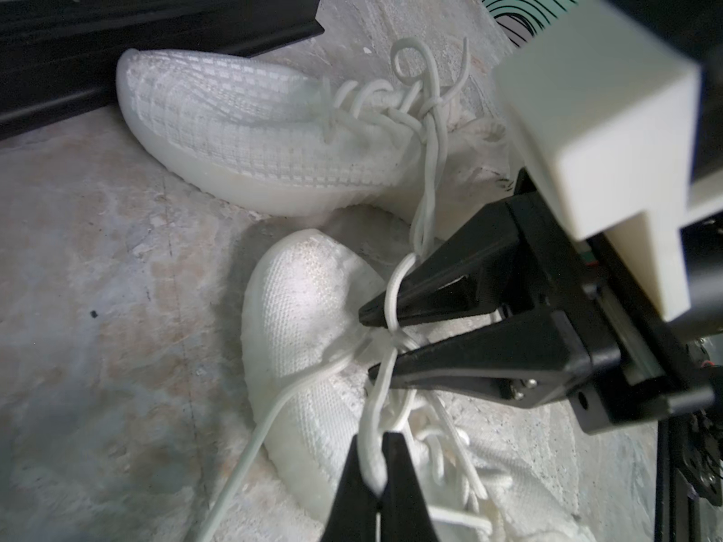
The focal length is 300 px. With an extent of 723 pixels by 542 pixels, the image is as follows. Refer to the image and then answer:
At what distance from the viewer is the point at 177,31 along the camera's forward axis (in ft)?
0.535

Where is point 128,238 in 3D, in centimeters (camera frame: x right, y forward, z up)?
(-10.9, 14.9, 1.4)

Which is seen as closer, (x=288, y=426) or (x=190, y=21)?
(x=288, y=426)

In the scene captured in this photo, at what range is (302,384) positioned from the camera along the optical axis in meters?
0.129

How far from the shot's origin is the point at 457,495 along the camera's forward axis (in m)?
0.125

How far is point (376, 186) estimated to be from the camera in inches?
7.07

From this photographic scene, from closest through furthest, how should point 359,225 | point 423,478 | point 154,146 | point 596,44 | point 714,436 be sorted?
point 596,44, point 423,478, point 154,146, point 359,225, point 714,436

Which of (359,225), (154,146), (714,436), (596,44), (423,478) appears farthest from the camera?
(714,436)

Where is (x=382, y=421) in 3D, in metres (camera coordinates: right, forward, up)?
(0.009, 0.129, -0.060)

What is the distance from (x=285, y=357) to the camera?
0.435ft

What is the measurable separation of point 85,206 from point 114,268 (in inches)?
1.20

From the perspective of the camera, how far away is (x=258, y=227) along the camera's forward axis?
0.587 ft

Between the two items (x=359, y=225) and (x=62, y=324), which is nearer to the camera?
(x=62, y=324)

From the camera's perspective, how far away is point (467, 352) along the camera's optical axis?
12.1cm

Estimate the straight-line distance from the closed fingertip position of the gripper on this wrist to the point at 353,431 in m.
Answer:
0.039

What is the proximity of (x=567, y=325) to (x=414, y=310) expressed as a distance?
0.068 meters

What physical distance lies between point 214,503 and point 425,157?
181 mm

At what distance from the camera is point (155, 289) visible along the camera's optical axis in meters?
0.147

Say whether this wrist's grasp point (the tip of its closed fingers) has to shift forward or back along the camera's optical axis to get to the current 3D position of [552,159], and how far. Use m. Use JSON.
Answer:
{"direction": "back", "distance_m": 0.033}

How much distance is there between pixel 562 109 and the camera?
2.47 inches

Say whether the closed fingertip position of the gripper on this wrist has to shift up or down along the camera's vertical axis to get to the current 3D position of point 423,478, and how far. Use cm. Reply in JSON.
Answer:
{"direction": "down", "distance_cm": 3.0}

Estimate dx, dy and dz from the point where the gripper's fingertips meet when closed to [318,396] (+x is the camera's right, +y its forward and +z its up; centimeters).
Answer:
(-2.3, 3.6, 0.2)

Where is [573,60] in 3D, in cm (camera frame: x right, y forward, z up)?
(4.7, 6.6, 4.4)

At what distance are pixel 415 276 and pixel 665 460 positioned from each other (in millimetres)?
350

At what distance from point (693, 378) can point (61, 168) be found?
0.852ft

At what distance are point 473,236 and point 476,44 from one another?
0.389 meters

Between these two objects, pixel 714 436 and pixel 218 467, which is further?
pixel 714 436
